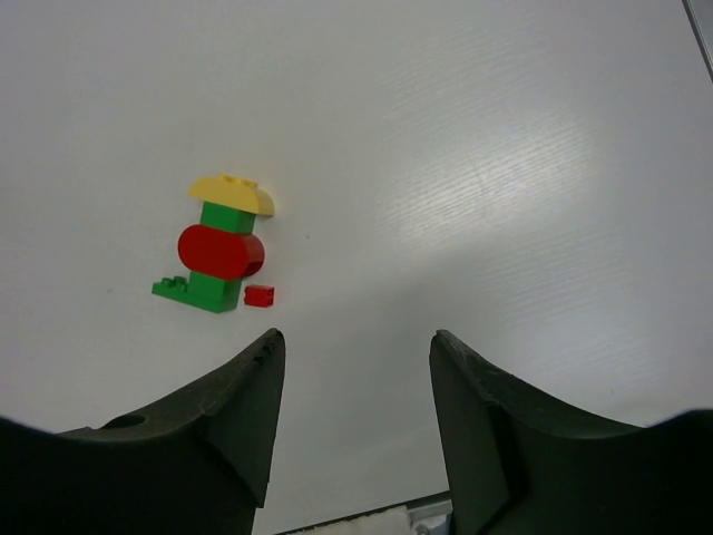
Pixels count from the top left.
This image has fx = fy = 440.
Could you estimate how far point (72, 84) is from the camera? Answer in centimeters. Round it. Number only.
39
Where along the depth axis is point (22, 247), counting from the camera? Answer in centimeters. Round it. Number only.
41
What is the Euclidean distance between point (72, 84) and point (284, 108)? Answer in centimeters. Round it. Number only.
20
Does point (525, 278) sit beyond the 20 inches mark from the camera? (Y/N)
N
